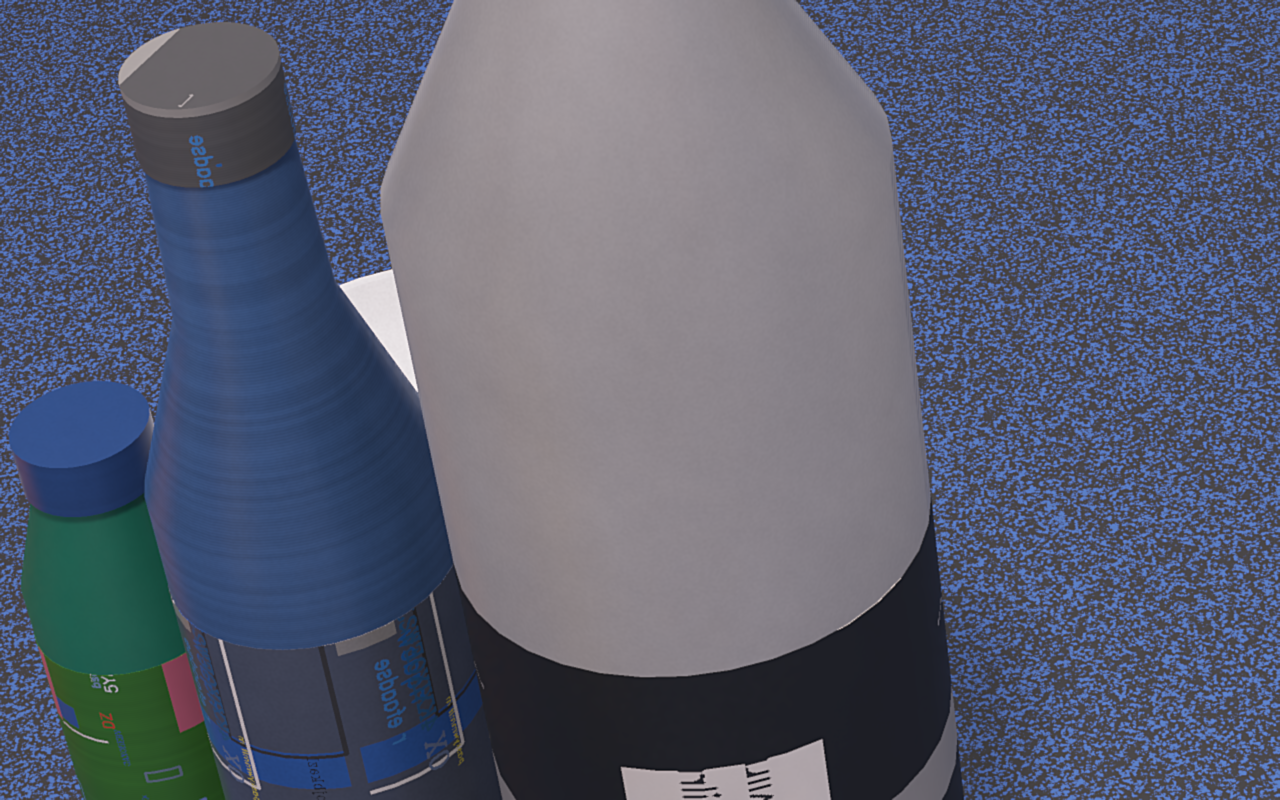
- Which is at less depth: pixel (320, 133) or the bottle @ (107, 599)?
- The bottle @ (107, 599).
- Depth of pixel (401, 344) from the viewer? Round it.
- 95 centimeters.
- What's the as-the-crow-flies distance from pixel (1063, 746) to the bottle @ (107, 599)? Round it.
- 22 centimeters.
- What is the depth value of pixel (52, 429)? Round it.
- 78 centimeters.
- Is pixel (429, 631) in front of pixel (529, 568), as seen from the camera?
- No.
